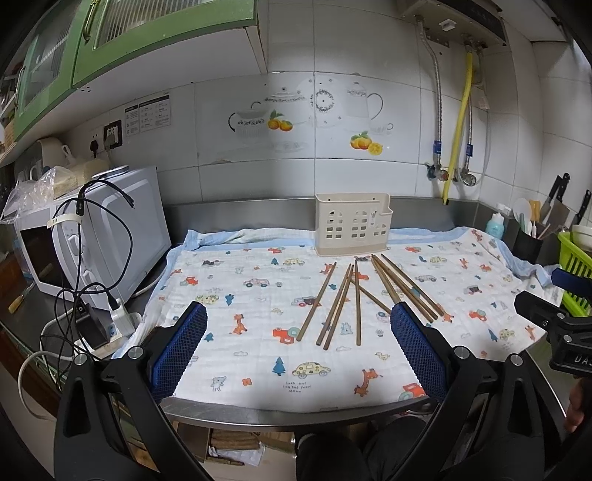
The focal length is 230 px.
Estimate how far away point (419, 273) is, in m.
0.477
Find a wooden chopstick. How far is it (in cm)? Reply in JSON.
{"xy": [317, 299], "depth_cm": 41.3}
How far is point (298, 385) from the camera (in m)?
0.258
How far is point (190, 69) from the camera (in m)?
0.362
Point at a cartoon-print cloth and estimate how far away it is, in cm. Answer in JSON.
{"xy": [249, 359], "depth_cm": 29.5}
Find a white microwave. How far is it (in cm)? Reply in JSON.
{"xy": [103, 241], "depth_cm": 30.9}
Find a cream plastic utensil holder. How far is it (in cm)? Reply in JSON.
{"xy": [352, 222], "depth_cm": 52.6}
